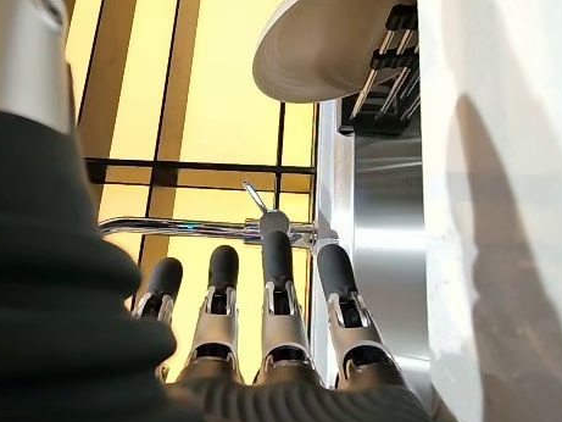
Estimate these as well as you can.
Q1. What's the spatial distance between point (416, 351) and point (329, 43)?
(A) 70.6 cm
(B) 23.3 cm
(C) 13.4 cm
(D) 40.6 cm
A1. (D) 40.6 cm

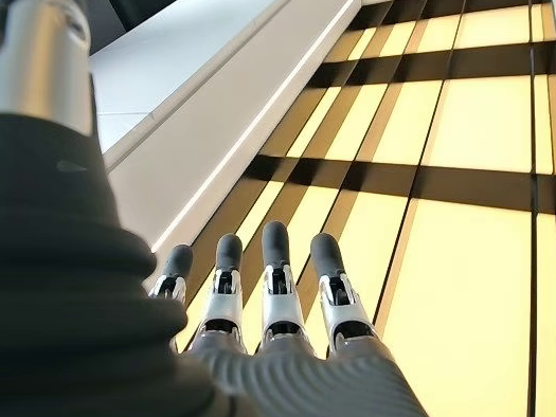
Q2. What's the spatial distance between point (211, 202) and point (509, 182)?
(A) 71.7 cm
(B) 141.9 cm
A2. (A) 71.7 cm

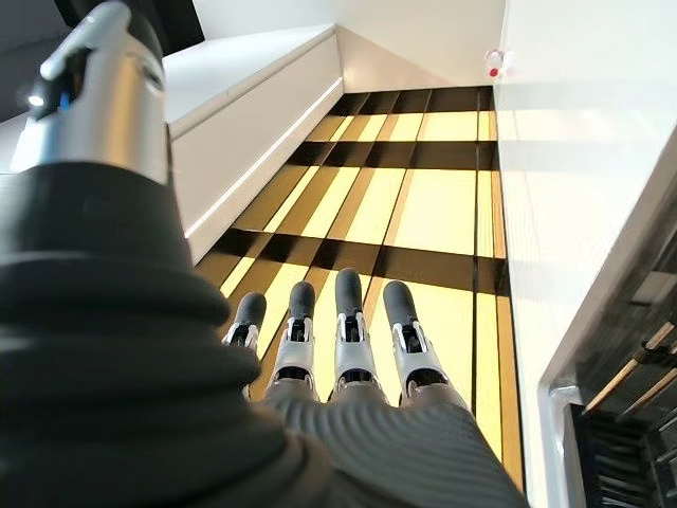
Q3. What's the spatial distance between point (568, 336) and point (587, 342)?
(A) 1.8 cm
(B) 3.0 cm
(C) 5.2 cm
(D) 9.0 cm
A3. (A) 1.8 cm

